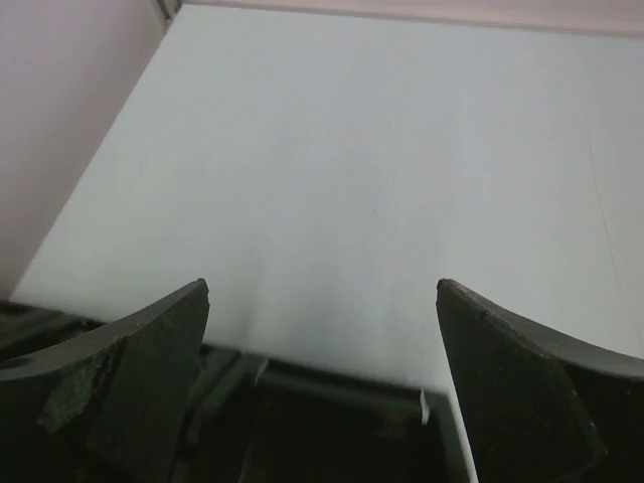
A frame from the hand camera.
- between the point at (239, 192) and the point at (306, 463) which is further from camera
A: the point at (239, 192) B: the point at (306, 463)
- A
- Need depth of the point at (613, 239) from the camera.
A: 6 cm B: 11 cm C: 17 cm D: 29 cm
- D
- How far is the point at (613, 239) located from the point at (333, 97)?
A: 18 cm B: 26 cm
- B
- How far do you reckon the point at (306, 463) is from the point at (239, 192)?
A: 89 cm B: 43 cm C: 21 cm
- C
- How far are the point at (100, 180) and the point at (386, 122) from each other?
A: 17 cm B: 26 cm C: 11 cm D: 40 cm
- B
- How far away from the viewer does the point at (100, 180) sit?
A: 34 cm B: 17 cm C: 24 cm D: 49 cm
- A
